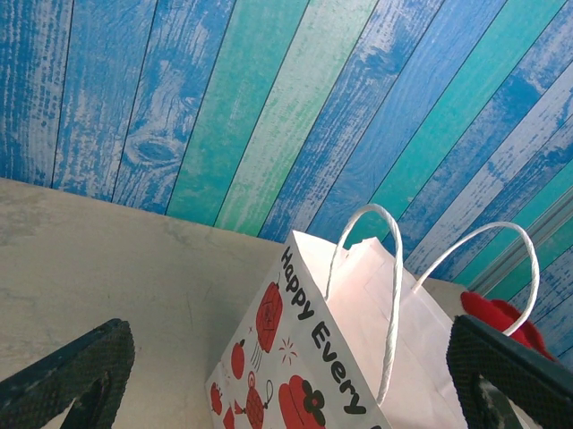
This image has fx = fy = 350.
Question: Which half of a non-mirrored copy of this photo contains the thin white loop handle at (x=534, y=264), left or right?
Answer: right

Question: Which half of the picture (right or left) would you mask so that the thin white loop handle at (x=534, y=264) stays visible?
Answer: left

